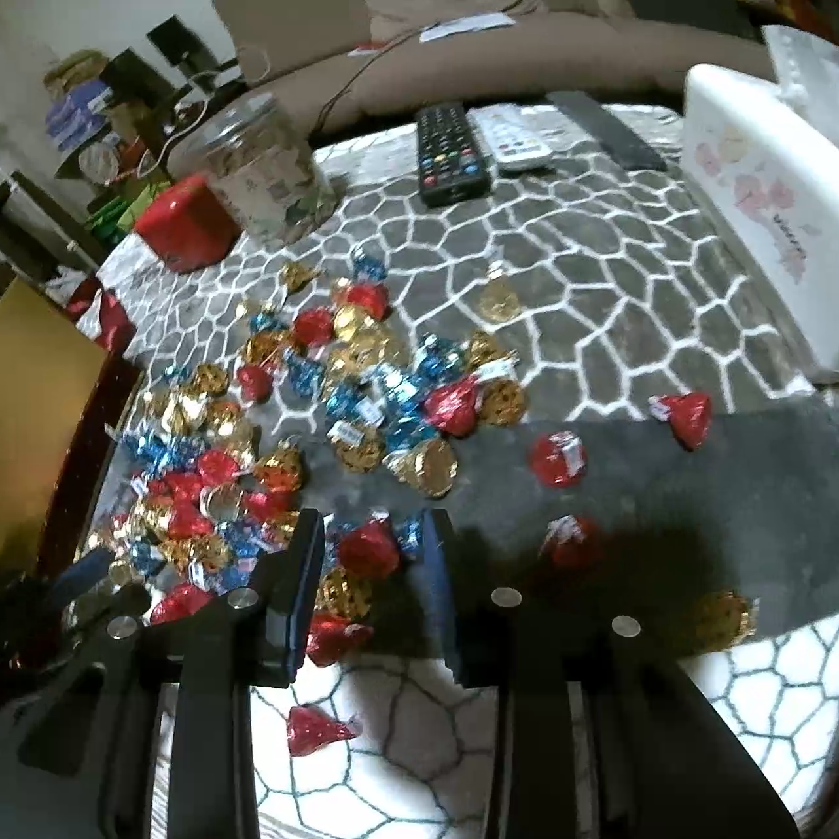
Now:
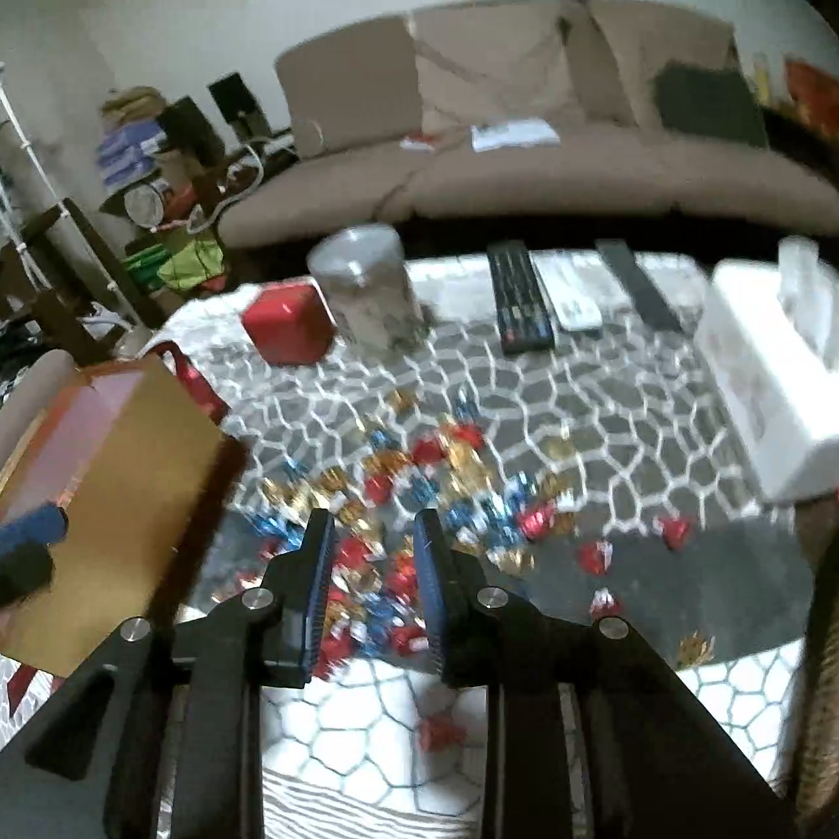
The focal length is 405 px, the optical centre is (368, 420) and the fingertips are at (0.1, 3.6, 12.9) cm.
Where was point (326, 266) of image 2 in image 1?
[201, 142]
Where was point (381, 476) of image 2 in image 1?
[255, 365]
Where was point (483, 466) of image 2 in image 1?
[381, 335]
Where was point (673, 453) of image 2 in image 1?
[672, 305]
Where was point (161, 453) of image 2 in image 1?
[28, 381]
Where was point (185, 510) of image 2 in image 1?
[65, 442]
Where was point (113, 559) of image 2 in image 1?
out of view
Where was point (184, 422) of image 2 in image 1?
[59, 346]
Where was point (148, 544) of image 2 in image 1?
[27, 486]
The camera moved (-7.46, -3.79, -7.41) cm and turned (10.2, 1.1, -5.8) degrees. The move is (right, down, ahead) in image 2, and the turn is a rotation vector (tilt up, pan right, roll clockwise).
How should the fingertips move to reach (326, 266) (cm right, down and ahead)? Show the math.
Same point in image 1: (201, 142)
Lens distortion: too large to triangulate
Estimated depth ≈ 33.2 cm
Right of the camera ≈ -3.6 cm
Down from the camera ≈ -13.4 cm
From the fingertips = (right, down, depth) - fingertips = (-3.6, -13.4, 33.2) - (0.1, 3.6, 12.9) = (-3.7, -17.0, 20.3) cm
Would the fingertips close on that exact spot? no
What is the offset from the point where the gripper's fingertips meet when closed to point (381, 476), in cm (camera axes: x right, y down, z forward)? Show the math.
Same point in image 1: (255, 365)
Lens distortion: small
Without the rotation = (255, 365) rotated by (-10.2, -1.1, 5.8) degrees = (250, 426)
Disparity in x = 250 - 381 = -131 px
Pixels from centre = 250 - 368 = -118 px
Depth = (focal length × move right - pixels from centre × move ahead) / disparity = (405 × (-7.46) - (-118) × (-7.41)) / (-131) = (-3021.3 - 874.38) / (-131) = -3895.68 / (-131) = 29.7 cm
Right of the camera = (x - centre x) × depth / focal length = (381 - 368) × 29.7 / 405 = 1.0 cm
Down from the camera = (y - centre y) × depth / focal length = (476 - 420) × 29.7 / 405 = 4.1 cm
From the fingertips = (right, down, depth) - fingertips = (1.0, 4.1, 29.7) - (0.1, 3.6, 12.9) = (0.9, 0.5, 16.8) cm
Would the fingertips close on that exact spot? no
